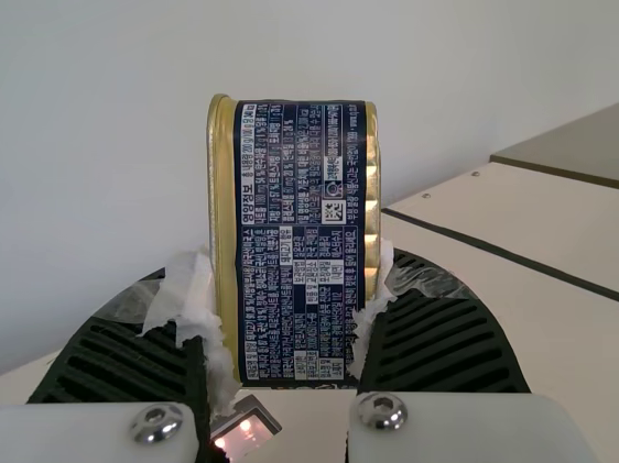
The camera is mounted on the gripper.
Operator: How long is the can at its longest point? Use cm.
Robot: 7.7 cm.
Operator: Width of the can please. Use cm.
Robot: 4.5 cm.
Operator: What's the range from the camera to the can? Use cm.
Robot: 11.3 cm.
